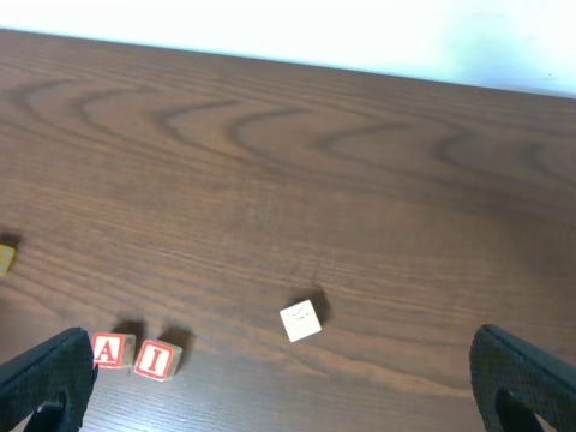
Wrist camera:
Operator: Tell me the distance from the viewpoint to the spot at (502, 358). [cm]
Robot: 8.2 centimetres
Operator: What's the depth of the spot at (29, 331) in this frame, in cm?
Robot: 39.9 centimetres
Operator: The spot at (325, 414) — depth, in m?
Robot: 0.367 metres
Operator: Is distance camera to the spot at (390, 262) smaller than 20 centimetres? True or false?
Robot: false
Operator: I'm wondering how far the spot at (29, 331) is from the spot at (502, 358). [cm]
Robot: 45.8 centimetres
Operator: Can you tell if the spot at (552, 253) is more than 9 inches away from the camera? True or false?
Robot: true
